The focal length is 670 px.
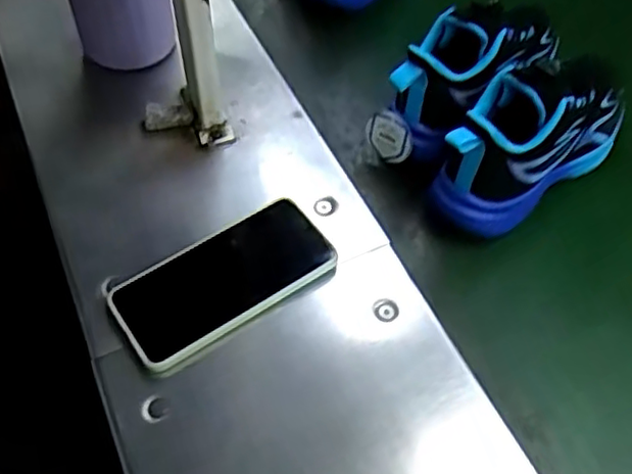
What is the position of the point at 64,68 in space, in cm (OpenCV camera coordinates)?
(-25.6, -17.2, 69.2)

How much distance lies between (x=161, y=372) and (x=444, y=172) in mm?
279

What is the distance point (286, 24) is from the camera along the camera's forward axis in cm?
76.5

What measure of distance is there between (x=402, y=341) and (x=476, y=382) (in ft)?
0.197

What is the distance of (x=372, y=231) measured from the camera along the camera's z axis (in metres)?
0.543

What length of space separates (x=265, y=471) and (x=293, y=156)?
0.268 metres

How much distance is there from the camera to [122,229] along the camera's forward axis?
528 mm

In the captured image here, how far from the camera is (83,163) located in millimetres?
593

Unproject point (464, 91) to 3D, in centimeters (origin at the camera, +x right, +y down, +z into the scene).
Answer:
(12.3, -12.1, 55.3)

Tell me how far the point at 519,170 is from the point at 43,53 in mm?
485

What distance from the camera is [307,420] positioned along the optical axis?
46.6 cm

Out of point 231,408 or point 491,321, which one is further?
point 491,321

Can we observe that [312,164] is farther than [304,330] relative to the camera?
Yes

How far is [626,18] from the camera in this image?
1265 millimetres

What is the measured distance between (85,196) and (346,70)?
14.71 inches

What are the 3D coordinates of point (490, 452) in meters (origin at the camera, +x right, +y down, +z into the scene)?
(0.122, 0.150, 0.465)

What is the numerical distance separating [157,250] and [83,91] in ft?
0.843

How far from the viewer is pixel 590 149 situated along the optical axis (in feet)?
1.922

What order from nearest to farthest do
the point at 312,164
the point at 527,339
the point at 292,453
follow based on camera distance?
1. the point at 292,453
2. the point at 527,339
3. the point at 312,164

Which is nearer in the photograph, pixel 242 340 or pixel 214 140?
pixel 242 340

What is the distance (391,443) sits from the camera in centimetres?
47.0

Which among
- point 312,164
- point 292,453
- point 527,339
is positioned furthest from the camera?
point 312,164

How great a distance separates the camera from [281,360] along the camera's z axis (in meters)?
0.481
